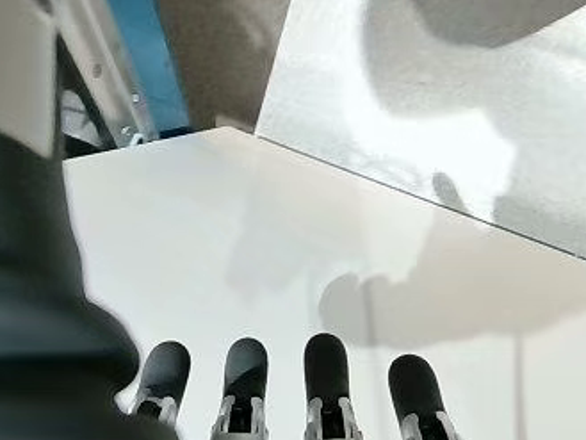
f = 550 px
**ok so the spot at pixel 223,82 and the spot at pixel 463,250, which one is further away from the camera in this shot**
The spot at pixel 223,82 is further.

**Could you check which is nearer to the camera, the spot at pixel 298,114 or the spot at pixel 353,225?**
the spot at pixel 353,225

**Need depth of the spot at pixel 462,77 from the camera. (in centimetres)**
Around 59.1 cm.

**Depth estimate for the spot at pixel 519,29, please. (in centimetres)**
About 56.9 cm.

